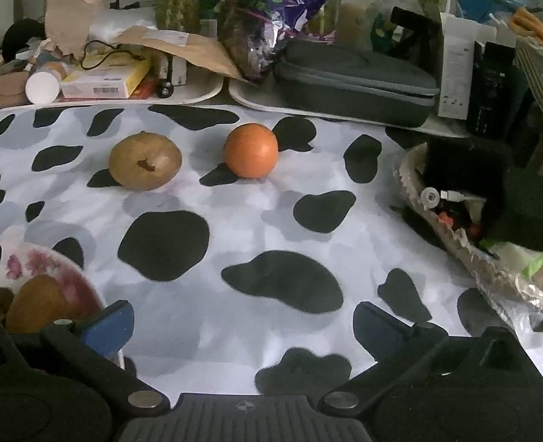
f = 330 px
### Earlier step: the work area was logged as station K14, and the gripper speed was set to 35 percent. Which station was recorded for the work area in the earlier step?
Station K14.

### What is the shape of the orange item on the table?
The orange item is round.

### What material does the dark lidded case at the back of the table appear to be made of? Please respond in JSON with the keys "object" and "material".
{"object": "dark lidded case", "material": "plastic"}

### From where this photo was taken, how far away is the point at [279, 235], in mm? Number only.
269

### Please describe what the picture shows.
The picture shows a gripper above a table with a spotted black-and-white covering, on which an orange fruit and a brown fruit rest, with a plate at the left and assorted items along the back and right.

